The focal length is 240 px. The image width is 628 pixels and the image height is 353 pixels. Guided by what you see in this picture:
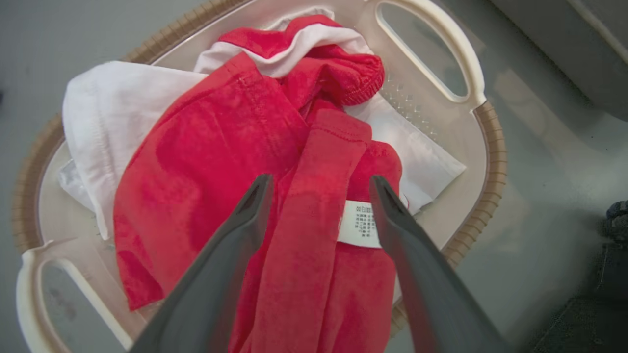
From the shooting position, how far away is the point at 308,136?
0.572ft

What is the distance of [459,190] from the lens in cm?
18.2

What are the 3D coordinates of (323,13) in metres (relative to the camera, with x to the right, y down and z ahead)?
(0.005, -0.127, 0.195)

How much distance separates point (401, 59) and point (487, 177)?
11.3 centimetres

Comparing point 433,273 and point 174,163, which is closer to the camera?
point 433,273

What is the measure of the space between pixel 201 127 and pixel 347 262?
0.404 feet

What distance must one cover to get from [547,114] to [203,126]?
47.1 cm

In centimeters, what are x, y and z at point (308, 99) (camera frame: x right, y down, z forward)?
(-0.6, -5.2, 18.4)

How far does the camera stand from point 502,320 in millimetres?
301

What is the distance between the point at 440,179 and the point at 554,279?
293 millimetres

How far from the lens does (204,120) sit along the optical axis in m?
0.15

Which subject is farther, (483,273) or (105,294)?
(483,273)

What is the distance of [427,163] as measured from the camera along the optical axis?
0.21m

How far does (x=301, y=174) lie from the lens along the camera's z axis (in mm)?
151

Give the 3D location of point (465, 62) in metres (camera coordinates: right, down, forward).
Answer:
(0.101, -0.071, 0.160)

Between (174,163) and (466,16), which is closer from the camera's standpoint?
(174,163)

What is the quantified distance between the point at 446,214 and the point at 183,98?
200 mm

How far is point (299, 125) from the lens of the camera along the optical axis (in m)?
0.17

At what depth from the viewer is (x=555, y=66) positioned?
1.194 feet

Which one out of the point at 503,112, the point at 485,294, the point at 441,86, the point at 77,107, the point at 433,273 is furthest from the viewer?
the point at 503,112

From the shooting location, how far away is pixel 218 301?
5.8 centimetres

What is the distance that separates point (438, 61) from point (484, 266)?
285 millimetres

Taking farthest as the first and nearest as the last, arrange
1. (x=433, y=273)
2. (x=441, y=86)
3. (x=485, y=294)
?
(x=485, y=294) > (x=441, y=86) > (x=433, y=273)
